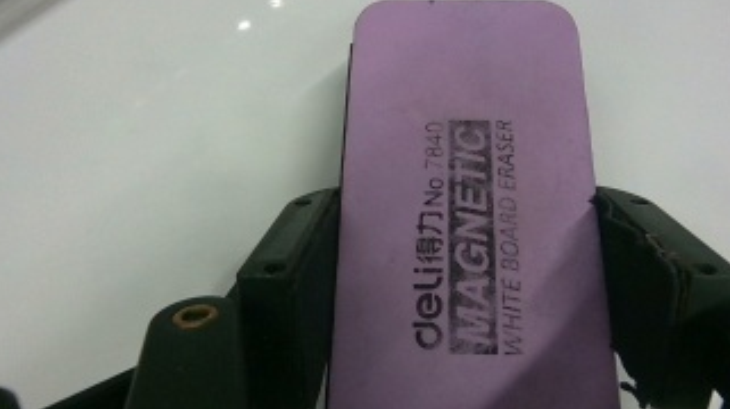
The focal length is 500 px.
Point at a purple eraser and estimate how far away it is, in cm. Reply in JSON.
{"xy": [474, 396], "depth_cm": 7.7}
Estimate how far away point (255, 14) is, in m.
0.15
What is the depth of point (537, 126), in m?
0.09
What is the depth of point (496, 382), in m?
0.08
